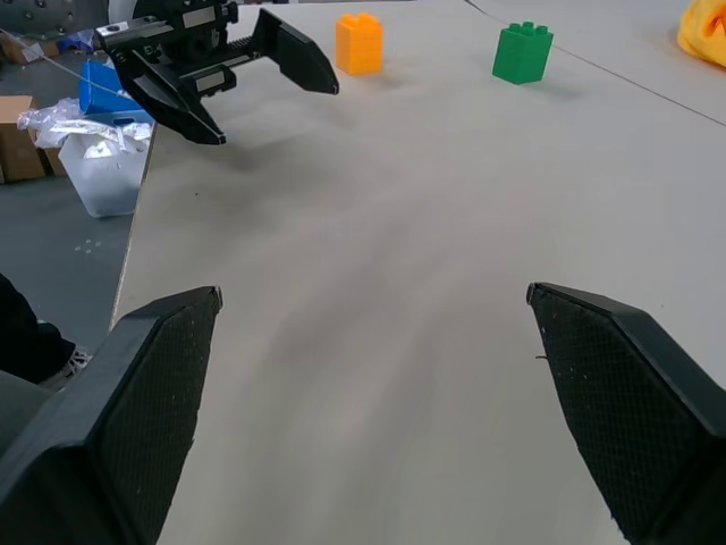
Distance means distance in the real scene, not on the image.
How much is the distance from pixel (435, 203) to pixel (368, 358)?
0.107 m
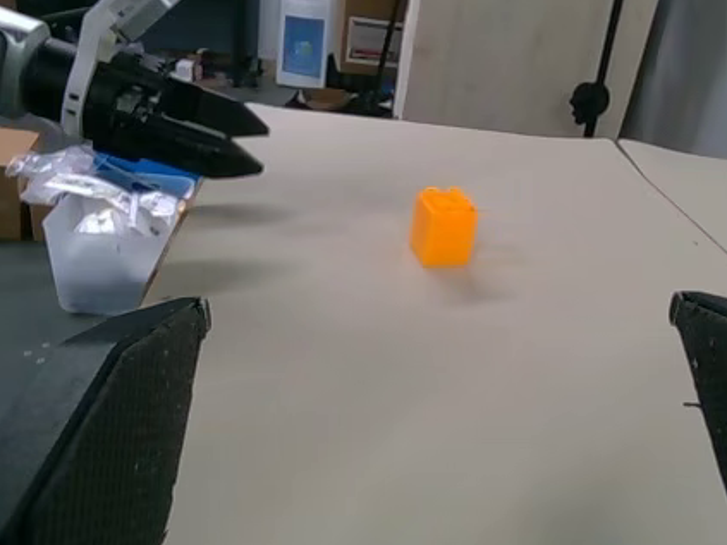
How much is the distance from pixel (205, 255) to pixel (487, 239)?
0.187 m
